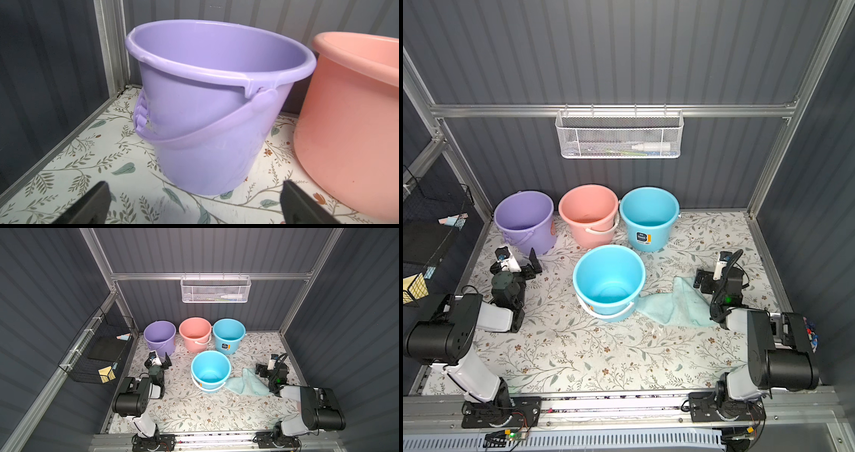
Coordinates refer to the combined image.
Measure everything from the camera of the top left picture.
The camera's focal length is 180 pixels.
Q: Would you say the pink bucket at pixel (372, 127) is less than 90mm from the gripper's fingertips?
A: Nope.
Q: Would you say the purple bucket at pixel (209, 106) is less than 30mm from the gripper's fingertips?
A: Nope.
